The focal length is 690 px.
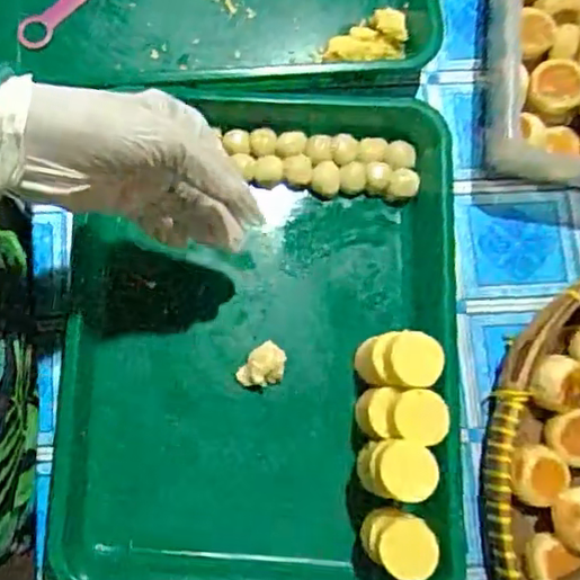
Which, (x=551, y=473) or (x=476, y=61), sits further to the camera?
(x=476, y=61)

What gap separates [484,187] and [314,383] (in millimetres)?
205

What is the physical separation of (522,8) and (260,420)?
37.4 cm

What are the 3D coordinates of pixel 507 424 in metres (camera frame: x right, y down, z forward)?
(0.144, 0.091, 0.520)

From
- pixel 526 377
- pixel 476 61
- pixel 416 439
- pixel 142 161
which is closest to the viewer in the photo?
pixel 142 161

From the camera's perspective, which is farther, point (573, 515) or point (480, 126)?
point (480, 126)

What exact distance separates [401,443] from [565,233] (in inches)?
8.71

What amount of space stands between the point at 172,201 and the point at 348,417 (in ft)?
0.708

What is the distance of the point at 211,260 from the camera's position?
0.527m

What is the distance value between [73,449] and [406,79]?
0.390 m

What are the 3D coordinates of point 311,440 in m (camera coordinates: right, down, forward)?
(0.011, 0.110, 0.529)

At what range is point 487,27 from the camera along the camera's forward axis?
0.572m

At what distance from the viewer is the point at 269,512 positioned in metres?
0.512

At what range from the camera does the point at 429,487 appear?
0.465m

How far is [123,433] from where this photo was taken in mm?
508

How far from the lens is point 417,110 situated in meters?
0.527

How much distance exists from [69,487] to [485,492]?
0.291 metres

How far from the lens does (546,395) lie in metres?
0.535

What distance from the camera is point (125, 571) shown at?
47.7 centimetres

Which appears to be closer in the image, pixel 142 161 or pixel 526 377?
pixel 142 161

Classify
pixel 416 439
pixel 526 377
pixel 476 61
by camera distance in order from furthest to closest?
1. pixel 476 61
2. pixel 526 377
3. pixel 416 439

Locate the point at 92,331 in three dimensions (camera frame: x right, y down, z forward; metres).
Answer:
(-0.150, 0.031, 0.507)

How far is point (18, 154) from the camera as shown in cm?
32.7
